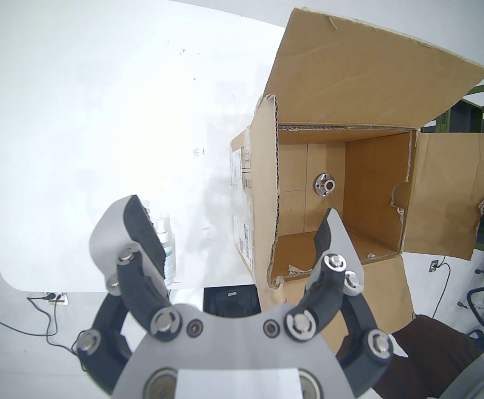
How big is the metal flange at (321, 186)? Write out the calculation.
True span ≈ 5.4 cm
Edges: (315, 192), (332, 177)
Span in the image = √((332 − 315)² + (192 − 177)²) = 23 px
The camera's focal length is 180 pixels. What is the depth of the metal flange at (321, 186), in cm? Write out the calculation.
Distance = focal length × true span ÷ span in the image = 180 × 5.4 ÷ 23 = 42.3 cm
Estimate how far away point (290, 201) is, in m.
0.454
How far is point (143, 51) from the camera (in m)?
0.322
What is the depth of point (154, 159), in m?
0.359
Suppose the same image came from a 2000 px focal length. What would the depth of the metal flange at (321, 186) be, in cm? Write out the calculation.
Distance = focal length × true span ÷ span in the image = 2000 × 5.4 ÷ 23 = 469.6 cm
